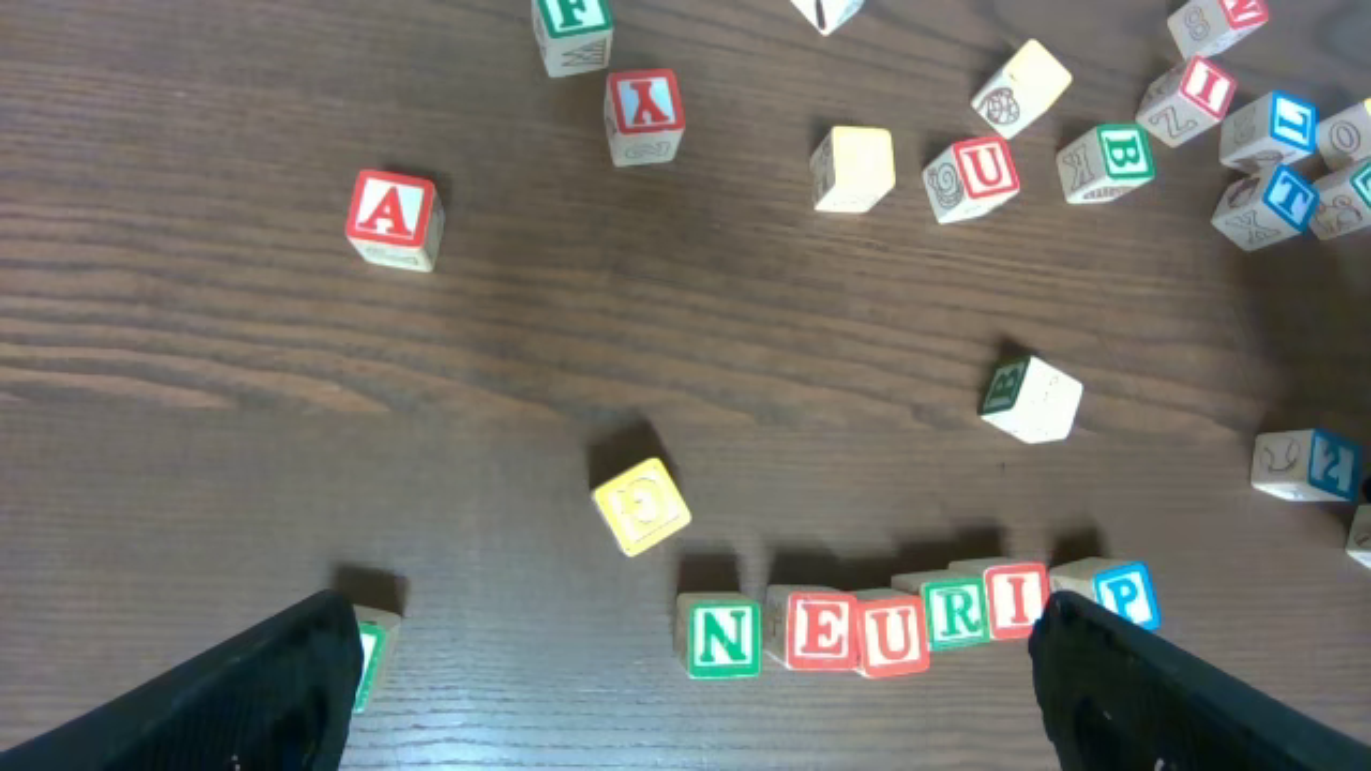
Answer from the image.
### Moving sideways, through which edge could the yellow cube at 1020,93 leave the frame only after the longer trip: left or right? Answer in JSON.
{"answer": "left"}

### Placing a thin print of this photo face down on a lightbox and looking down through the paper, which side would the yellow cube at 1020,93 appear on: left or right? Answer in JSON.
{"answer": "left"}

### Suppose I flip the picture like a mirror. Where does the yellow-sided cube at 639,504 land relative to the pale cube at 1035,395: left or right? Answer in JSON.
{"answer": "right"}

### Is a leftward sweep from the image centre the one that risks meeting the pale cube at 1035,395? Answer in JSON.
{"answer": "no"}

